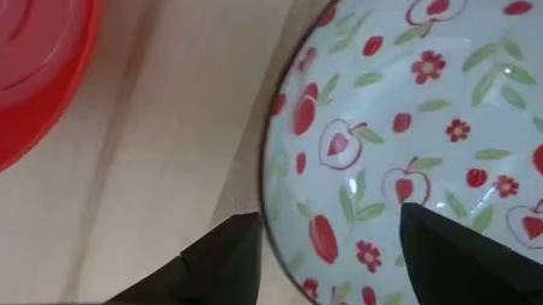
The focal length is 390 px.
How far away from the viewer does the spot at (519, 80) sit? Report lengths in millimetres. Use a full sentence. The distance from the camera to the spot at (519, 80) is 142 millimetres.
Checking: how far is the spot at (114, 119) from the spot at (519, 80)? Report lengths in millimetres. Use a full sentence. A straight line from the spot at (114, 119) to the spot at (519, 80) would be 152 millimetres long.
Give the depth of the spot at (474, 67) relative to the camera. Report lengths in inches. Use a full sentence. The distance from the camera to the spot at (474, 67) is 5.6 inches.
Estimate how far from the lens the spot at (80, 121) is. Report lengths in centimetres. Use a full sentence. The z-distance from the camera to the spot at (80, 121) is 14.3 centimetres.
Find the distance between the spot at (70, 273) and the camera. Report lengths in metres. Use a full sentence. From the viewpoint of this photo, the spot at (70, 273) is 0.161 metres away.
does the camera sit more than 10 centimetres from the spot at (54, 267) Yes.
